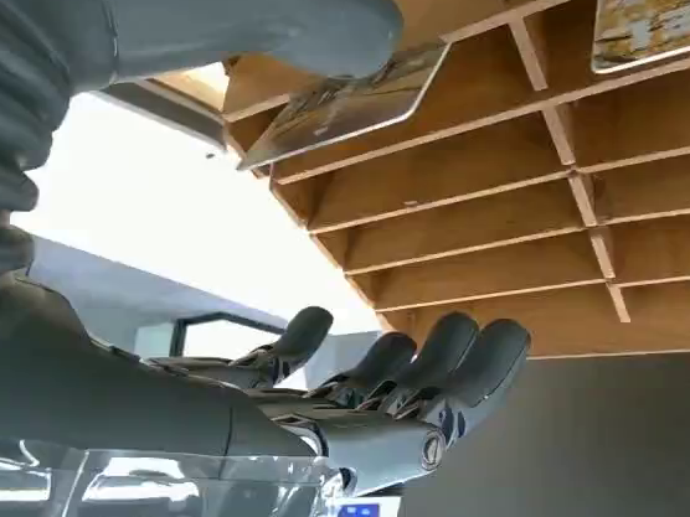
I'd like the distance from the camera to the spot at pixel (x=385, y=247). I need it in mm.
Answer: In this image, the depth of the spot at pixel (x=385, y=247) is roughly 213 mm.
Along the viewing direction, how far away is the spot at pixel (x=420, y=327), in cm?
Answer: The estimated depth of the spot at pixel (x=420, y=327) from the camera is 24.2 cm.
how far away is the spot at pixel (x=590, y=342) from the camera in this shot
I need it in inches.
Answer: The estimated depth of the spot at pixel (x=590, y=342) from the camera is 7.8 in.
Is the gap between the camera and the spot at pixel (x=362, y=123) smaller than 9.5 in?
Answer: yes
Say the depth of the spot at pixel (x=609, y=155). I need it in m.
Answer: The spot at pixel (x=609, y=155) lies at roughly 0.145 m from the camera.
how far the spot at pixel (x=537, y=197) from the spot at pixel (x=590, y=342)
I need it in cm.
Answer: Between the spot at pixel (x=537, y=197) and the spot at pixel (x=590, y=342), the distance is 6.4 cm.
